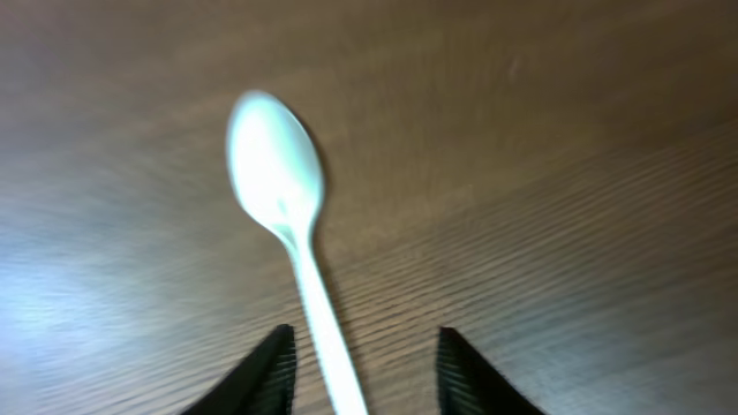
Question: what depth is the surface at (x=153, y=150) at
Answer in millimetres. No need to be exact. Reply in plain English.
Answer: The photo places the surface at (x=153, y=150) at a depth of 160 mm.

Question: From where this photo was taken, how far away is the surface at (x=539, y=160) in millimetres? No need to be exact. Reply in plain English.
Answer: The depth of the surface at (x=539, y=160) is 165 mm.

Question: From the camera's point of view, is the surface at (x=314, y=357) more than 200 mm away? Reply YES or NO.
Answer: NO

